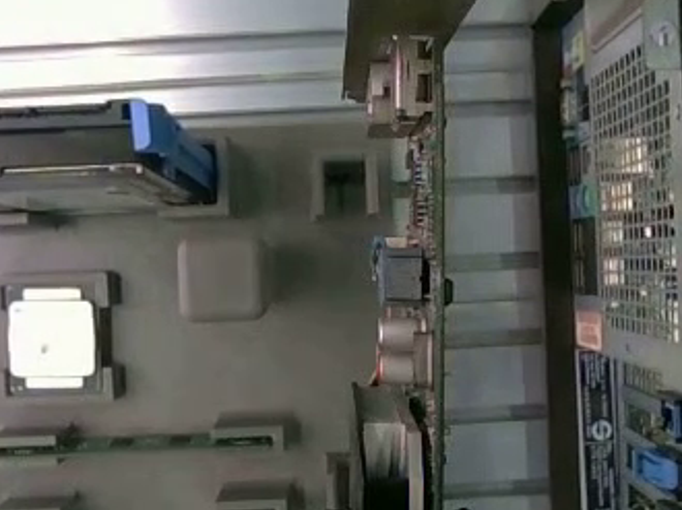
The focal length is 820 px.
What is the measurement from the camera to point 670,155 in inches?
11.09

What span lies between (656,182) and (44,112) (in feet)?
0.708

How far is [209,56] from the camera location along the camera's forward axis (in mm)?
428

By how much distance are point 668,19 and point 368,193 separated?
0.157 metres

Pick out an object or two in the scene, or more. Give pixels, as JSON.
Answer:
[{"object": "gpu", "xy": [399, 337]}]

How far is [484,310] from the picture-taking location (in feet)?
1.395

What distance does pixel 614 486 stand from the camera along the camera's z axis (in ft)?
1.322

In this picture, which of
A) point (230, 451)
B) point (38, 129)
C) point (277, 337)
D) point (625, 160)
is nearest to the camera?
point (38, 129)

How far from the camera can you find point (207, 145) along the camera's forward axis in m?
0.382

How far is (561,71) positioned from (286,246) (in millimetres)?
163

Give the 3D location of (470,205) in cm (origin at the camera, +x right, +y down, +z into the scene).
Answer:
(6.8, -2.6, 42.6)

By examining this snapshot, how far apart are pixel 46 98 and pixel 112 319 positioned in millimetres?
121

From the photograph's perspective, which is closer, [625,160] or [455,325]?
[625,160]

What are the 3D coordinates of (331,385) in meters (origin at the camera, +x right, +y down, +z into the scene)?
(-0.005, 0.068, 0.419)

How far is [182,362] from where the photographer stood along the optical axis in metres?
0.418

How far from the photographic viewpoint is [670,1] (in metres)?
0.271

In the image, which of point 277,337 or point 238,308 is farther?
point 277,337

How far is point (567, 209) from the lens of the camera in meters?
0.407
